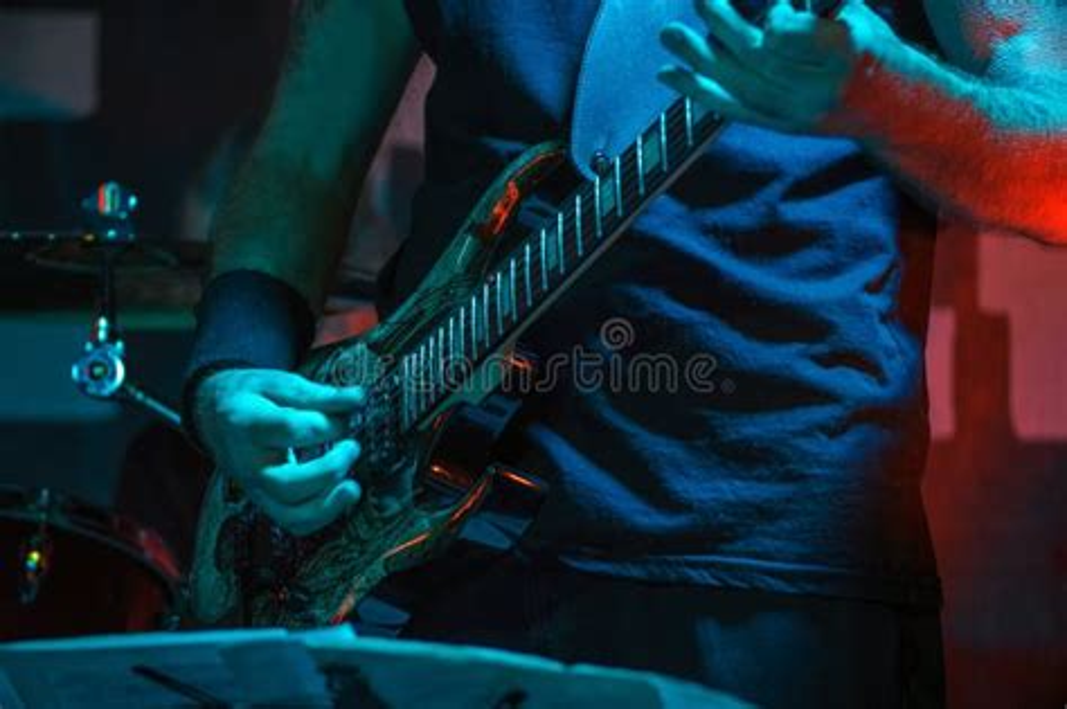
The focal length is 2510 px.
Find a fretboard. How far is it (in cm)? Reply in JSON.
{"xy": [550, 259], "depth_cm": 168.5}
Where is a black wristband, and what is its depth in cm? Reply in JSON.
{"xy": [244, 331], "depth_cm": 187.6}
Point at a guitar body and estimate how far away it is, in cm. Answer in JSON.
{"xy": [388, 460], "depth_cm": 179.5}
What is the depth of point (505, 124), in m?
1.779
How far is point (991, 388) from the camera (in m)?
2.362
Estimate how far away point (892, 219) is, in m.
1.637
